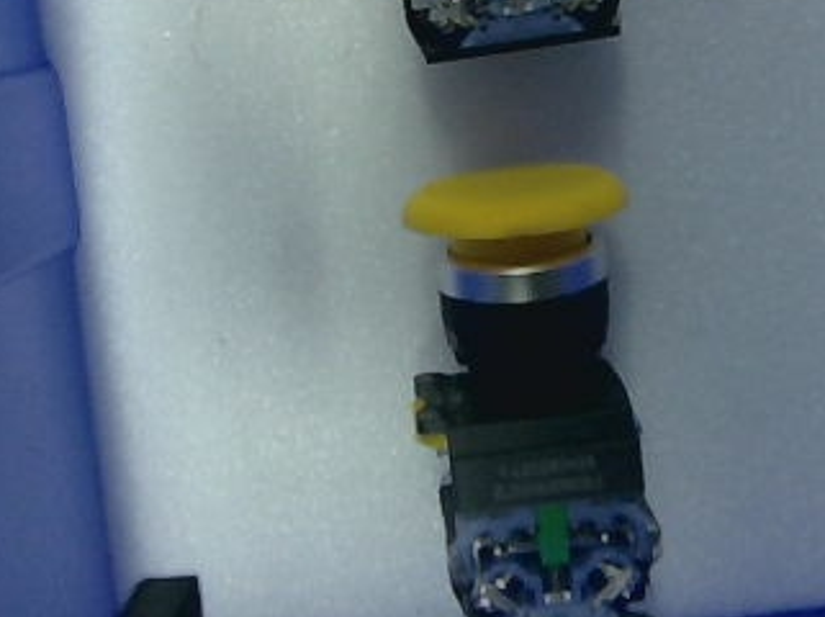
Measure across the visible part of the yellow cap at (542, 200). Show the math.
Real size ≈ 3.4 cm
Opposite edges: (404, 216), (626, 191)
Size in the image = √((626 - 404)² + (216 - 191)²) = 223 px
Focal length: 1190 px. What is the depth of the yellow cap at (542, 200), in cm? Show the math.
Distance from the camera = focal length × real size / size in the image = 1190 × 3.4 / 223 = 18.1 cm
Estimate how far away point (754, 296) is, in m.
0.215
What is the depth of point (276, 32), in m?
0.206
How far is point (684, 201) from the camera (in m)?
0.212
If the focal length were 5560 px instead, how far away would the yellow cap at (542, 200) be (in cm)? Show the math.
Distance from the camera = focal length × real size / size in the image = 5560 × 3.4 / 223 = 84.8 cm
